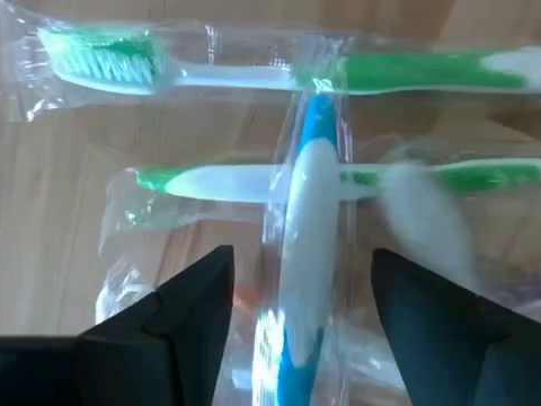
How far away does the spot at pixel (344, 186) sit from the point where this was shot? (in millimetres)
107
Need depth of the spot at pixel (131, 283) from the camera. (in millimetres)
134
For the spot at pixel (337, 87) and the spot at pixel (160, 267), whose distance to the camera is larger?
spot at pixel (160, 267)
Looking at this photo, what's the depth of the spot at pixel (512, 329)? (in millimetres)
61
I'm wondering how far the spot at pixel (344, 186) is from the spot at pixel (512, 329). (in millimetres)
57
